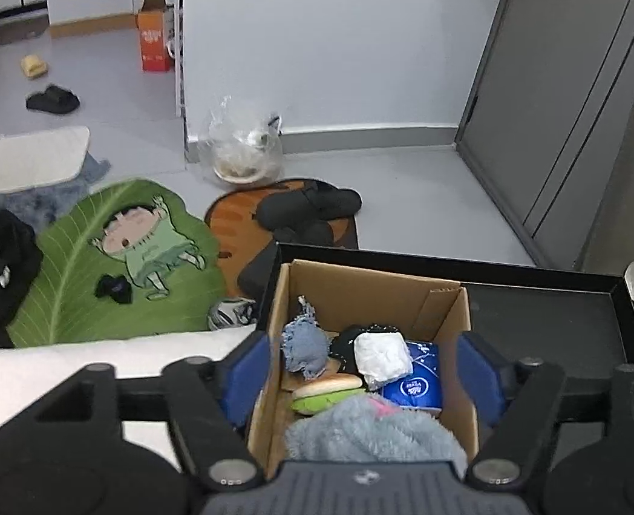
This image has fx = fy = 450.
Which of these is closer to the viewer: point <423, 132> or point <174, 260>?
point <174, 260>
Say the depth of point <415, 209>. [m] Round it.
about 1.26m
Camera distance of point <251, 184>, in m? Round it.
about 1.22m
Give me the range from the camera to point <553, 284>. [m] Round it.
about 0.46m
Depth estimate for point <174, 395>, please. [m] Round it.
about 0.09m
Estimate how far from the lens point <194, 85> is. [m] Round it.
about 1.13m
